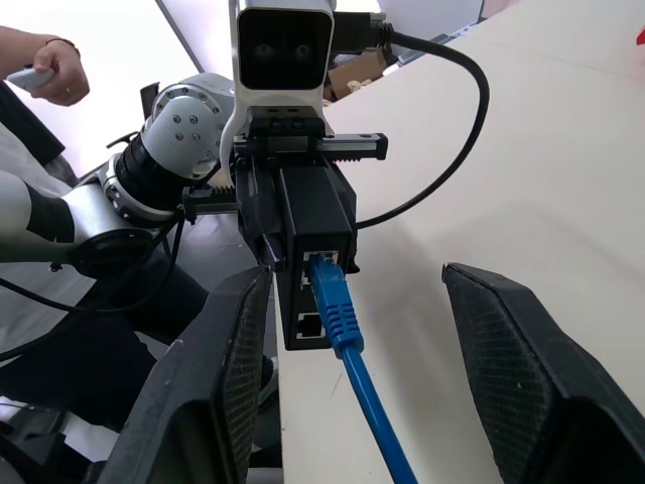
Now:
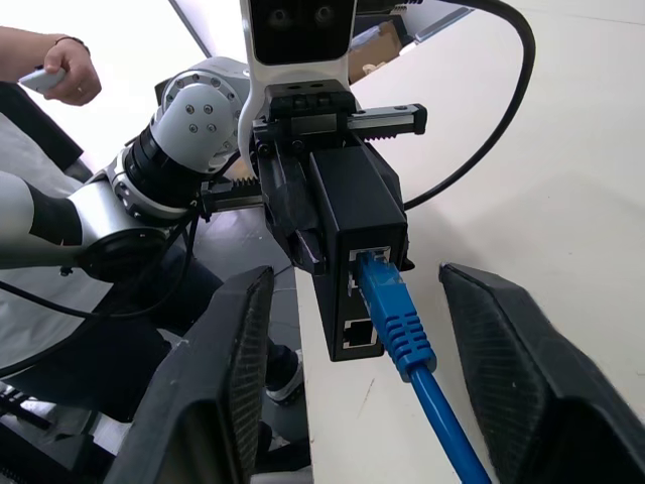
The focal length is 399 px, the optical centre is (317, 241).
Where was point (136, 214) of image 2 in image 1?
[125, 215]
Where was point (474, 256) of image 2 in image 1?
[433, 269]
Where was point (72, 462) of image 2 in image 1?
[44, 458]
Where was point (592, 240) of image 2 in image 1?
[531, 259]
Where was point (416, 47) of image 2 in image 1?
[398, 70]
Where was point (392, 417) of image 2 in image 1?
[354, 408]
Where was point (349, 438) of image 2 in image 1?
[315, 425]
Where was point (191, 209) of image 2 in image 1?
[178, 212]
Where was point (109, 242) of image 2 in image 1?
[99, 241]
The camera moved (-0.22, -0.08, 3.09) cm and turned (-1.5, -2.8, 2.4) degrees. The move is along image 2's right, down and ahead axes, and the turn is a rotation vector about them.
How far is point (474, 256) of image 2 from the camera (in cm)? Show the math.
Same point in image 1: (433, 269)
Lens distortion: small
Without the rotation = (433, 269) rotated by (1.5, 2.8, -2.4) degrees = (455, 254)
Parallax in x = 455 - 474 = -19 px
Pixels from centre = 455 - 317 = 138 px
Depth = (focal length · move right - pixels from centre · move ahead) / parallax = (399 · (-0.22) - 138 · 3.09) / (-19) = (-87.78 - 426.42) / (-19) = -514.2 / (-19) = 27.1 cm
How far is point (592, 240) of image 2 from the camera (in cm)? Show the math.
Same point in image 1: (531, 259)
Lens distortion: small
Without the rotation = (531, 259) rotated by (1.5, 2.8, -2.4) degrees = (557, 239)
Parallax in x = 557 - 592 = -35 px
Pixels from centre = 557 - 317 = 240 px
Depth = (focal length · move right - pixels from centre · move ahead) / parallax = (399 · (-0.22) - 240 · 3.09) / (-35) = (-87.78 - 741.6) / (-35) = -829.38 / (-35) = 23.7 cm
